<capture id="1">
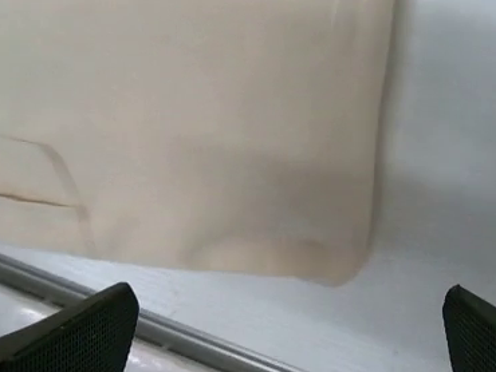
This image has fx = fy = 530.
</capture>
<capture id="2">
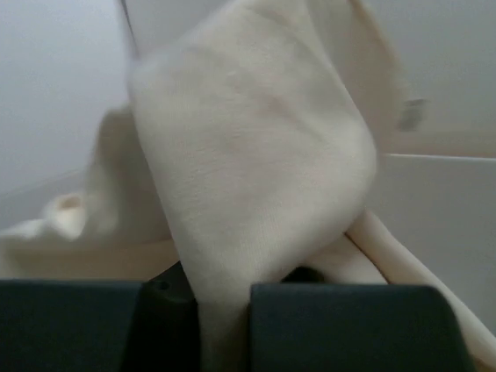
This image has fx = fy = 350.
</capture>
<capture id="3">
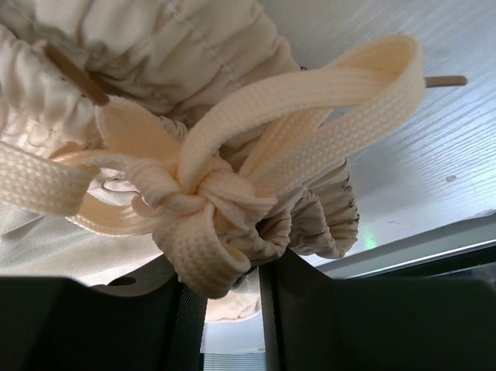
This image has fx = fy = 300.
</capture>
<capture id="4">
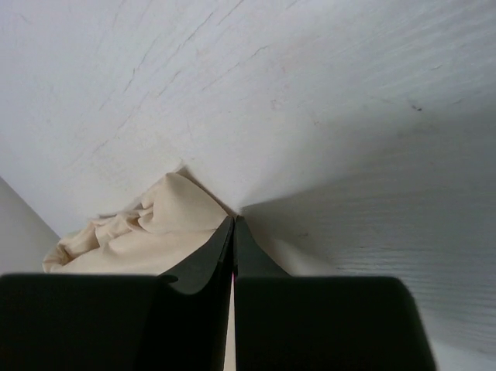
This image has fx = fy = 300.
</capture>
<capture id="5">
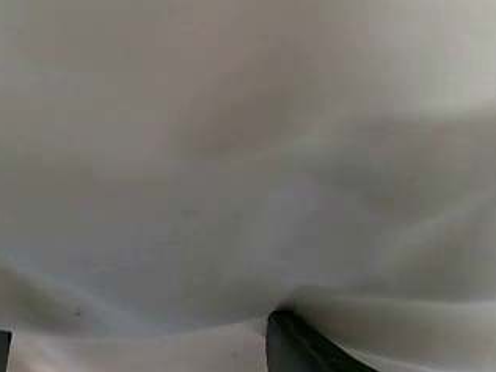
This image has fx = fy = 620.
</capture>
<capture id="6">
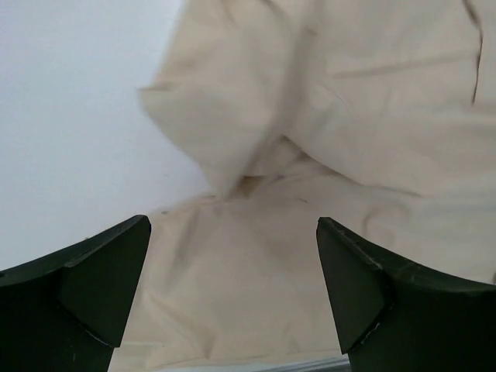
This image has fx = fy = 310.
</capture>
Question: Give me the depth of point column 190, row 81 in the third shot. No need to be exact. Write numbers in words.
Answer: eight centimetres

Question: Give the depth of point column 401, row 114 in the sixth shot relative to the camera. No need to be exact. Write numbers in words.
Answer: twenty-eight centimetres

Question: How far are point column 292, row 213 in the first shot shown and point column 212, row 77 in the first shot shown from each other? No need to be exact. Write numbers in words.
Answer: six centimetres

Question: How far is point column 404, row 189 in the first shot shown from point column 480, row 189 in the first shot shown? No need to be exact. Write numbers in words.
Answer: three centimetres

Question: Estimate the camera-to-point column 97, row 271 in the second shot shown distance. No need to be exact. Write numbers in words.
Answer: seventeen centimetres

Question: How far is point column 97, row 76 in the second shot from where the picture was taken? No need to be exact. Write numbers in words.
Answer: one hundred twelve centimetres

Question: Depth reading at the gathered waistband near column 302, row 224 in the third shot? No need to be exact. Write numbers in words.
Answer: twelve centimetres

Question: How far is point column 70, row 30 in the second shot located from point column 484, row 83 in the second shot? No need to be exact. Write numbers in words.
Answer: one hundred eleven centimetres

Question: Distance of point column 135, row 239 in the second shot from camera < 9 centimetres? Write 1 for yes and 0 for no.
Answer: 0

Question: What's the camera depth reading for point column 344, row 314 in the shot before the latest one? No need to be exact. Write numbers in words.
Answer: thirteen centimetres

